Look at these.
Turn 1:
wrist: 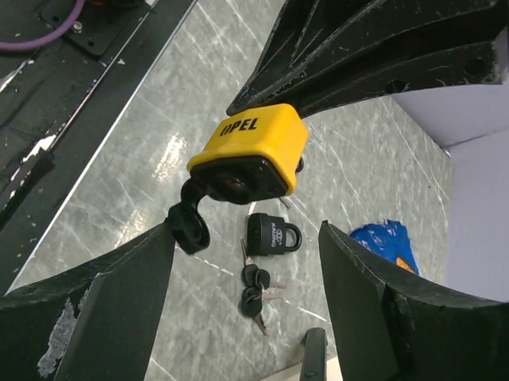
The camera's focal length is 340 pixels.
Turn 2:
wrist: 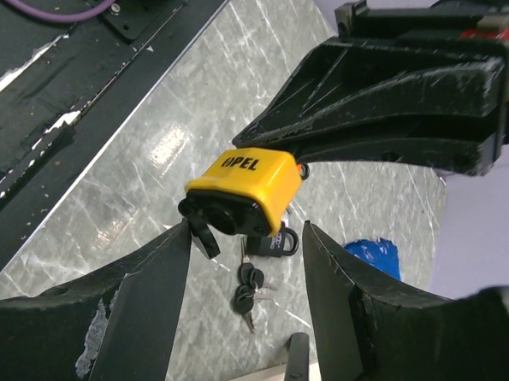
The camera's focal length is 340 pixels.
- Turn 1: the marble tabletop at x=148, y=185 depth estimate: 16 in.
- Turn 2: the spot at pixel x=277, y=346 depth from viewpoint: 19 in.
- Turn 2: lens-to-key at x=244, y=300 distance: 17 in.
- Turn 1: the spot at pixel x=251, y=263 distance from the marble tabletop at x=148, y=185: 7 in.
